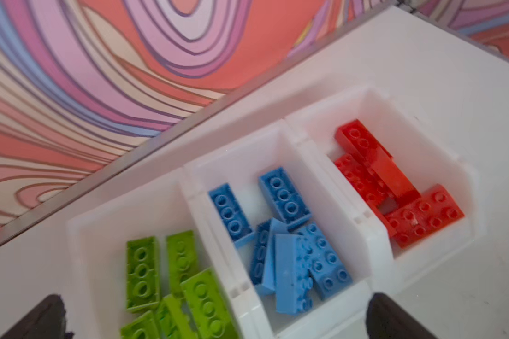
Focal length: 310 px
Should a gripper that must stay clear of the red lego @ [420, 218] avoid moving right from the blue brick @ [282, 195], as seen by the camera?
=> Yes
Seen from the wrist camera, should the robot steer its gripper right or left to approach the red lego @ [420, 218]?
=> Right
